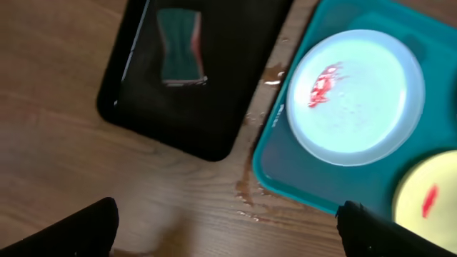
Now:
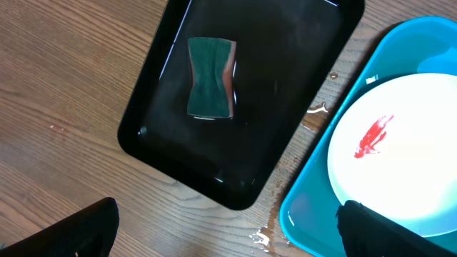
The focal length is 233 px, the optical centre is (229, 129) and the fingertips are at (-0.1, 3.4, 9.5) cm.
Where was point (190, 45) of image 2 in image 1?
[159, 16]
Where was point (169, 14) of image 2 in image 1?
out of view
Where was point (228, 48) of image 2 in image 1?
[194, 18]
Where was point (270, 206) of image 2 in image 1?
[243, 160]
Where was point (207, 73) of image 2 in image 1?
[177, 42]
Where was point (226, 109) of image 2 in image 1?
[196, 73]
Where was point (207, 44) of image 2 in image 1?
[175, 15]
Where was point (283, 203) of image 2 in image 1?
[254, 154]
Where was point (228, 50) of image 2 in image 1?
[194, 19]
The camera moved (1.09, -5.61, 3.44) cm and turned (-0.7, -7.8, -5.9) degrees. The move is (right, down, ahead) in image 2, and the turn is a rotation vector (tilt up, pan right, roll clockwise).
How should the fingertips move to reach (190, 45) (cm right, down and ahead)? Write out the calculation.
In image 1: (159, 16)
Lens distortion: small
Without the rotation = (159, 16) rotated by (0.7, 7.8, 5.9) degrees = (204, 11)
Disparity in y = 11 - 45 = -34 px
Pixels from centre = 11 - 129 = -118 px
Depth = (focal length * move down - pixels from centre * move ahead) / disparity = (233 * (-5.61) - (-118) * 3.44) / (-34) = (-1307.13 - (-405.92)) / (-34) = -901.21 / (-34) = 26.5 cm
Right of the camera = (x - centre x) * depth / focal length = (190 - 229) * 26.5 / 233 = -4.4 cm
Down from the camera = (y - centre y) * depth / focal length = (45 - 129) * 26.5 / 233 = -9.6 cm
From the fingertips = (right, down, depth) - fingertips = (-4.4, -9.6, 26.5) - (-0.1, 3.4, 9.5) = (-4.3, -13.0, 17.0) cm
Between the fingers? no
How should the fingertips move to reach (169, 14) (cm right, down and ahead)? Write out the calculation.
In image 1: out of view, so can't triangulate
Depth by eye ≈ 25.9 cm
Right of the camera = (x - centre x) * depth / focal length = (169 - 229) * 25.9 / 233 = -6.7 cm
Down from the camera = (y - centre y) * depth / focal length = (14 - 129) * 25.9 / 233 = -12.8 cm
From the fingertips = (right, down, depth) - fingertips = (-6.7, -12.8, 25.9) - (-0.1, 3.4, 9.5) = (-6.6, -16.2, 16.4) cm
Between the fingers? no
